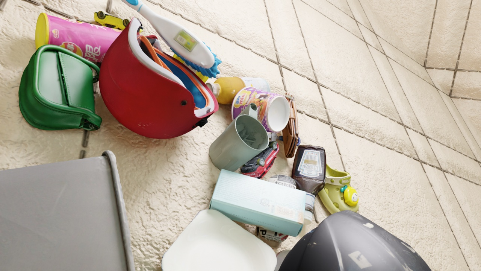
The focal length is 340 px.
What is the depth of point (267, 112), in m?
0.736
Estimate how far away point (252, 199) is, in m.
0.621
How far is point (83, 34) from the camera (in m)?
0.619
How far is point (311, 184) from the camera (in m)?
0.788
